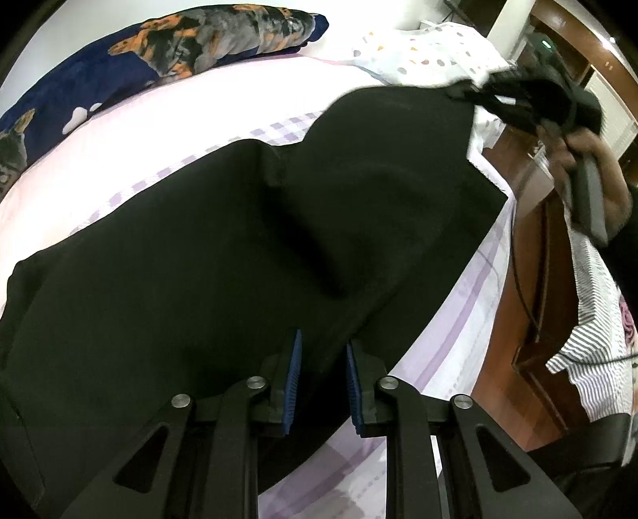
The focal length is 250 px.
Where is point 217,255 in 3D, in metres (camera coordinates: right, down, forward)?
(-0.063, -0.003, 0.144)

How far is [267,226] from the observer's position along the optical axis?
0.526ft

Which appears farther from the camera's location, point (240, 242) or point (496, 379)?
point (496, 379)

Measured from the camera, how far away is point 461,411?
0.182 feet

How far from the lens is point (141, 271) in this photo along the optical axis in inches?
4.93

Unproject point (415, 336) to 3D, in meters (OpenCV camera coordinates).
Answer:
(0.063, 0.049, 0.147)

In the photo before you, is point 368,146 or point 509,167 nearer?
point 368,146

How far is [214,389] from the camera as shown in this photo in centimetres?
10.7

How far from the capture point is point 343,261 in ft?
0.470

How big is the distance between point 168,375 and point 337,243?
122mm

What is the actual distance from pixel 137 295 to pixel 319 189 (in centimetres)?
13.1

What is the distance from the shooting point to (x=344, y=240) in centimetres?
14.3

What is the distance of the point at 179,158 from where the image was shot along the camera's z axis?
0.635 ft

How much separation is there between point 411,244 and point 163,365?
0.161 m

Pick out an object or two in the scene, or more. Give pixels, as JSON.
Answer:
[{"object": "white dotted cloth", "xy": [431, 49]}, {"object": "striped cloth", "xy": [593, 340]}, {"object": "navy pillow", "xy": [139, 66]}]

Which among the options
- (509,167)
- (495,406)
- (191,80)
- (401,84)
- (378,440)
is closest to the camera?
(378,440)

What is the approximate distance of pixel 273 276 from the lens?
0.146 metres

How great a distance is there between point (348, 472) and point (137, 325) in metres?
0.148
